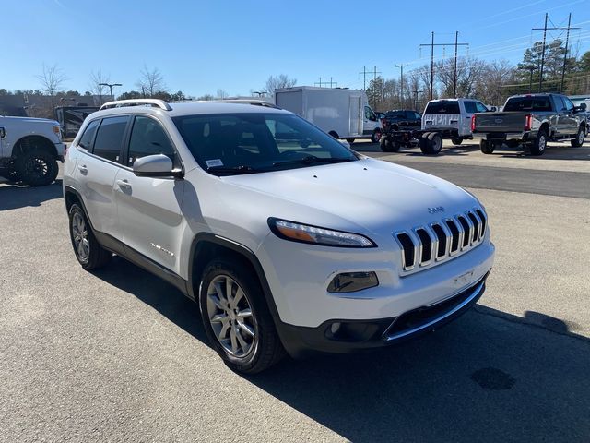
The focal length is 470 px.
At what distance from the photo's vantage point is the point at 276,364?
319cm

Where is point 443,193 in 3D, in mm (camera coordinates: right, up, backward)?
(1053, 199, -3291)

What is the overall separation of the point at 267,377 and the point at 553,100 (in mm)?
18628

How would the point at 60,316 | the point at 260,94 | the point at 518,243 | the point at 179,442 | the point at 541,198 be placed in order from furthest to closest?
1. the point at 260,94
2. the point at 541,198
3. the point at 518,243
4. the point at 60,316
5. the point at 179,442

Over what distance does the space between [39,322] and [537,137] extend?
17.5 metres

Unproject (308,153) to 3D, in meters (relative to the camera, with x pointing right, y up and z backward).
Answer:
(0.12, 0.58, -4.01)

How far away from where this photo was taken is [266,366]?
2.99m

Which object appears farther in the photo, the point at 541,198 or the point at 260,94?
the point at 260,94

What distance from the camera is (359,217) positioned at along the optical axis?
8.83ft

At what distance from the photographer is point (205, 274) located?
3.23 m

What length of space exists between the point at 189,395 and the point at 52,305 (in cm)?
220

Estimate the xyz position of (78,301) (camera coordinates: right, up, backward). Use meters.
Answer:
(-2.10, -0.77, -4.52)

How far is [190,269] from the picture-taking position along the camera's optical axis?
339 centimetres

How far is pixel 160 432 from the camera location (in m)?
2.64

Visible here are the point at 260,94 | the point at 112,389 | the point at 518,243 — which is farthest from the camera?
the point at 260,94

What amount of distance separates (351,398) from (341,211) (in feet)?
3.88

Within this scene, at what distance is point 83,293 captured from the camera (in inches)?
186

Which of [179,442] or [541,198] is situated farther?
[541,198]

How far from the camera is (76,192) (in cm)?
514

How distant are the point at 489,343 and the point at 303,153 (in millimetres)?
2108

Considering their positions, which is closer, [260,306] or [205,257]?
[260,306]

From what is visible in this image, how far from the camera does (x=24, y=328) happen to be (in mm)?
3984

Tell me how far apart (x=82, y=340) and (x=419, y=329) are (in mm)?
2664
